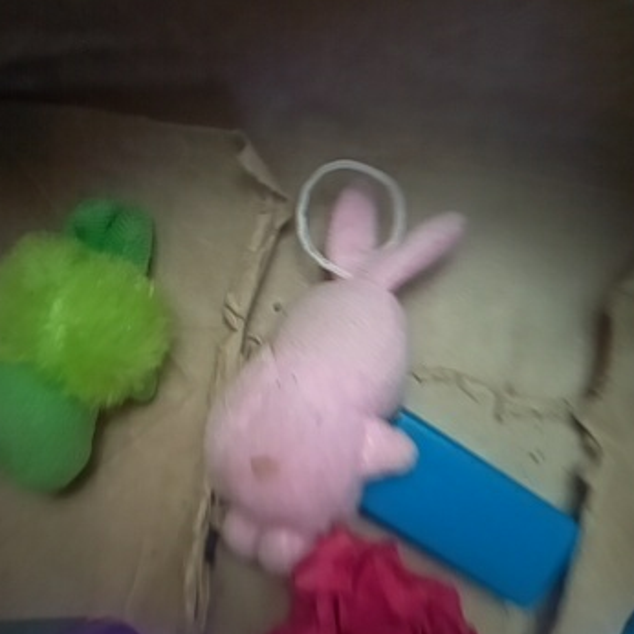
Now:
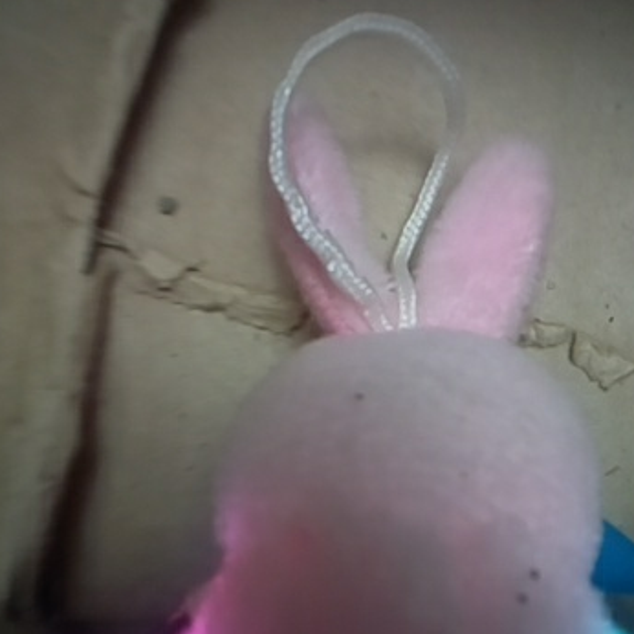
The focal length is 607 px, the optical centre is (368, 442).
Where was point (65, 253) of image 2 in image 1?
[228, 342]
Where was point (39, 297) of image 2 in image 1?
[216, 362]
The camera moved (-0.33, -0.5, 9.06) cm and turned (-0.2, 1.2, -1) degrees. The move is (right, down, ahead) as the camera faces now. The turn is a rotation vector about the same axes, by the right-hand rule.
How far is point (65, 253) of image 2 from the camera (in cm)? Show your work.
Match in image 1: (228, 342)
Lens distortion: too large to triangulate
Estimated depth ≈ 7.4 cm
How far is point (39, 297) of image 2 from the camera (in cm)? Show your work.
Match in image 1: (216, 362)
Lens distortion: too large to triangulate
Estimated depth ≈ 7.5 cm
